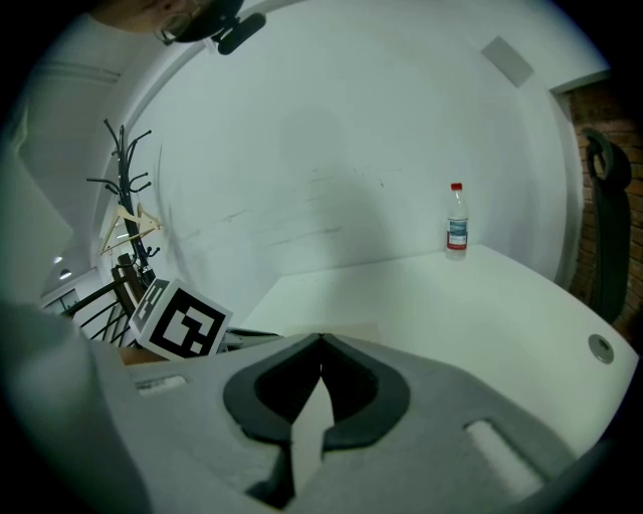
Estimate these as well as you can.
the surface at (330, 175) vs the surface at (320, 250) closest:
The surface at (330, 175).
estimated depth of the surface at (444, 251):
45.8 centimetres.
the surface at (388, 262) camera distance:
50.0 centimetres.
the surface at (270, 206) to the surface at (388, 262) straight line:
46.9 centimetres.
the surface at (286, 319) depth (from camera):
35.6 centimetres.
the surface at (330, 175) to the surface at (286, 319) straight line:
45.4 centimetres.
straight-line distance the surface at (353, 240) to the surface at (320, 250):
12.1 centimetres.
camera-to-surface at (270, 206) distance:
53.2 centimetres.
